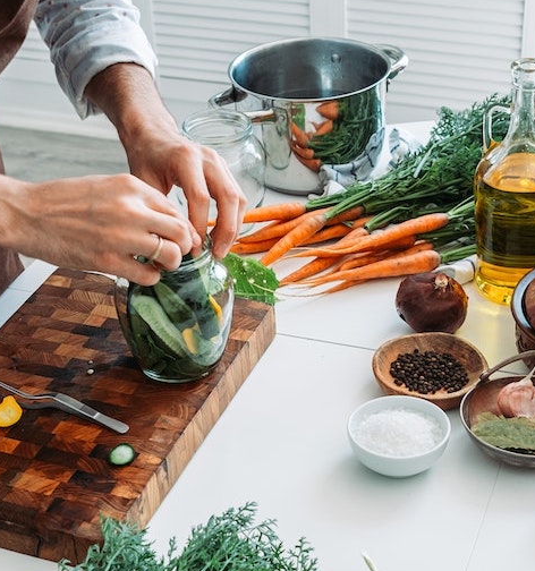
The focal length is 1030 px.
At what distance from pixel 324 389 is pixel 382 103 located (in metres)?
0.58

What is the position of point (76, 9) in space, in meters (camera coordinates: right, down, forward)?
(-0.29, -0.42, 1.56)

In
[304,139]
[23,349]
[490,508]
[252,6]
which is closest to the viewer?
[490,508]

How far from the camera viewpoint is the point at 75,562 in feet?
3.66

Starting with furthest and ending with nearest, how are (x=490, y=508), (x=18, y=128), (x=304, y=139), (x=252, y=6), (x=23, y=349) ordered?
1. (x=18, y=128)
2. (x=252, y=6)
3. (x=304, y=139)
4. (x=23, y=349)
5. (x=490, y=508)

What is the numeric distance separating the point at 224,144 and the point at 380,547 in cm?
76

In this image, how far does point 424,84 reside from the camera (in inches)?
132

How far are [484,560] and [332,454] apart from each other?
23 cm

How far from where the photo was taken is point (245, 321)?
1.42 m

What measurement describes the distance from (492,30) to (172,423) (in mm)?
2290

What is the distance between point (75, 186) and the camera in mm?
1114

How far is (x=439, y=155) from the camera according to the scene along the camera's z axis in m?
1.72

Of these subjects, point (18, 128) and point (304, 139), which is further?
point (18, 128)

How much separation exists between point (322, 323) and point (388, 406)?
260 millimetres

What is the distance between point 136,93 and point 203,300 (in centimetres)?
40

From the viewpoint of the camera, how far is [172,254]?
1.12 metres

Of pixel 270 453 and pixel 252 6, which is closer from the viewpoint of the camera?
pixel 270 453

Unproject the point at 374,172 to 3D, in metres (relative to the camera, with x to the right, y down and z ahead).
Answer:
(0.19, -0.20, 1.80)

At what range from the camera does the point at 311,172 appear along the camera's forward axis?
5.80 ft

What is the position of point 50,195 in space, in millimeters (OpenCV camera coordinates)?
(-234, -97, 1111)

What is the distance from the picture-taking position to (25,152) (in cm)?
404

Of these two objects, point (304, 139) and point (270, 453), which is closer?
point (270, 453)

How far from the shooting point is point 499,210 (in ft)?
4.67
